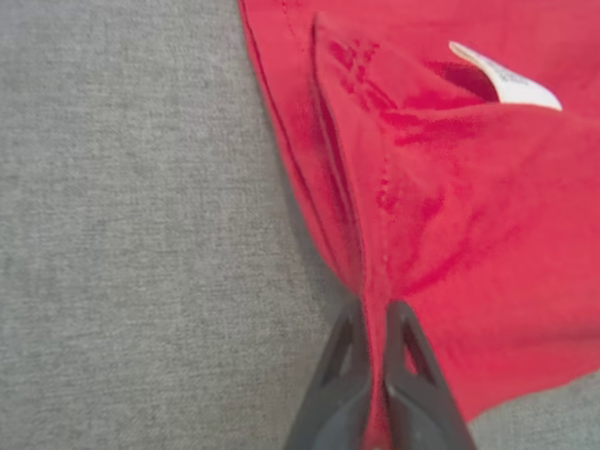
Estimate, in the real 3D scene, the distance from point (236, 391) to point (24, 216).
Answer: Around 6.9 centimeters
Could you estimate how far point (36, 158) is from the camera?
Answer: Around 13.4 centimeters
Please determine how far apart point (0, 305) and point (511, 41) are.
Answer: Around 17.0 centimeters
